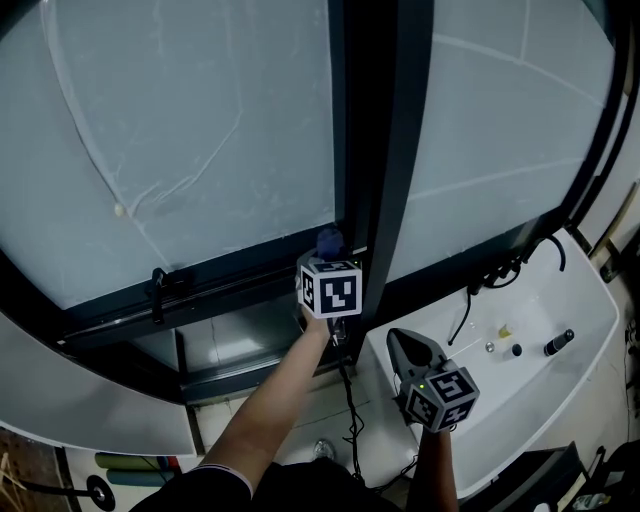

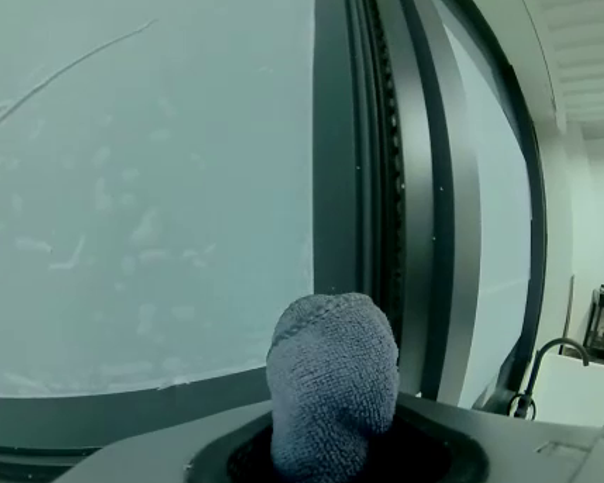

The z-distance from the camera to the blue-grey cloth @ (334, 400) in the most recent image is 52 mm.
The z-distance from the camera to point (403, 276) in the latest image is 106 mm.
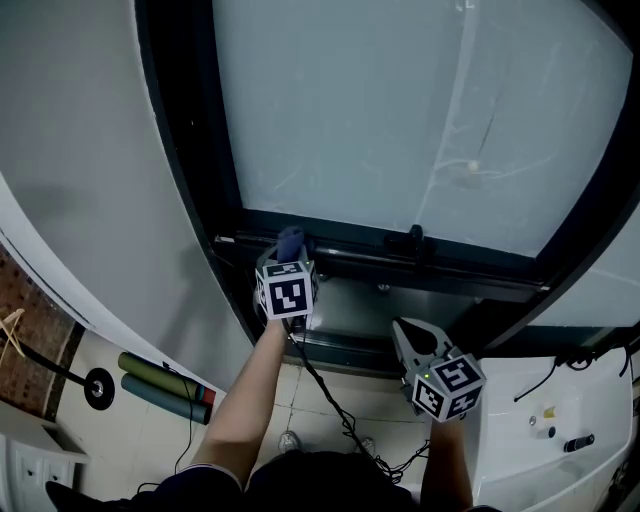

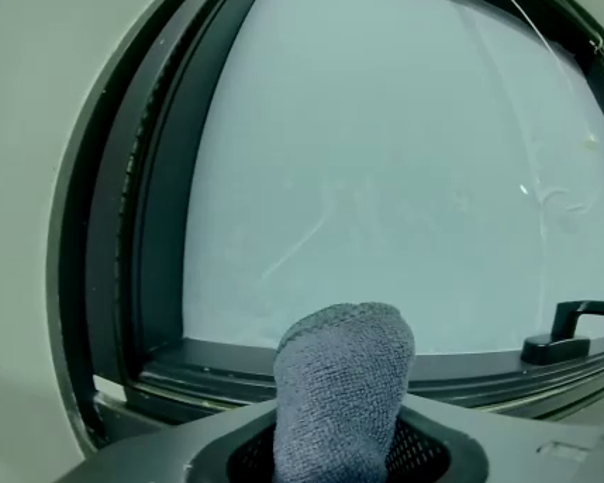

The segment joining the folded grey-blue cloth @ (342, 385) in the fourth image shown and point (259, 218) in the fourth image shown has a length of 162 mm.
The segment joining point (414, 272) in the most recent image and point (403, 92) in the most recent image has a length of 197 mm.
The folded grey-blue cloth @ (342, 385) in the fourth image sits 54 mm from the camera.
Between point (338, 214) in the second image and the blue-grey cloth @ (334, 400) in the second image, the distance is 118 mm.
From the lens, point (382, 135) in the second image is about 119 mm away.
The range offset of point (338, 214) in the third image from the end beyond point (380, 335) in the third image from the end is 84 mm.
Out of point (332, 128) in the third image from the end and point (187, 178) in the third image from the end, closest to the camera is point (187, 178) in the third image from the end.
